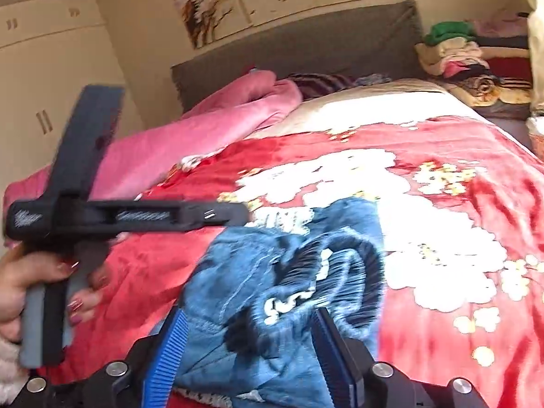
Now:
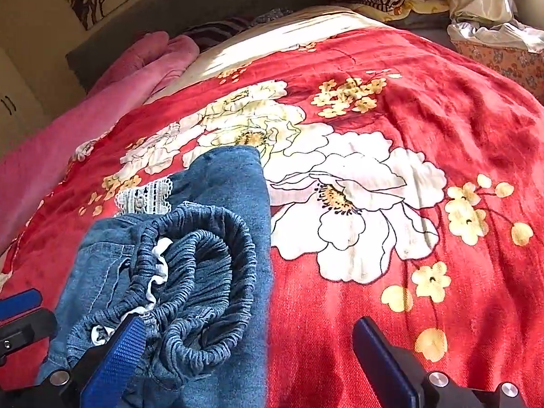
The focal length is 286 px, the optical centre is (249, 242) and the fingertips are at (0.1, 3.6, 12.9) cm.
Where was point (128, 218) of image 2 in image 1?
[269, 230]
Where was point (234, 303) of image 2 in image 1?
[368, 305]
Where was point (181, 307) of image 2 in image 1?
[329, 301]
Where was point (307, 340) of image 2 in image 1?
[406, 341]
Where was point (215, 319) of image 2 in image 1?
[352, 313]
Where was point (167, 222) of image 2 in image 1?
[334, 238]
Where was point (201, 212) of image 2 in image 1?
[357, 238]
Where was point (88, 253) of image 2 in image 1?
[230, 248]
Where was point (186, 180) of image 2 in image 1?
[325, 214]
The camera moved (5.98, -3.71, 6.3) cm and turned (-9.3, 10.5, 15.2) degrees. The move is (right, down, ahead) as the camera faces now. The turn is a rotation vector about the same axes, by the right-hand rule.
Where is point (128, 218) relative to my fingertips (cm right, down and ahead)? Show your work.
In image 1: (269, 230)
Lens distortion: too large to triangulate
Depth by eye: about 21.6 cm
Right of the camera: about -9.7 cm
Down from the camera: about -2.0 cm
From the fingertips = (right, down, depth) - fingertips = (-9.7, -2.0, 21.6) - (0.1, 3.6, 12.9) = (-9.8, -5.6, 8.7) cm
Would closing now pinch that exact spot? no
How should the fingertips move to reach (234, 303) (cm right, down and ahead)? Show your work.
In image 1: (368, 305)
Lens distortion: too large to triangulate
Depth by eye: about 13.9 cm
Right of the camera = (x - centre x) * depth / focal length = (234 - 249) * 13.9 / 286 = -0.7 cm
Down from the camera = (y - centre y) * depth / focal length = (303 - 242) * 13.9 / 286 = 3.0 cm
From the fingertips = (right, down, depth) - fingertips = (-0.7, 3.0, 13.9) - (0.1, 3.6, 12.9) = (-0.8, -0.6, 1.0) cm
Would closing now pinch that exact spot? maybe
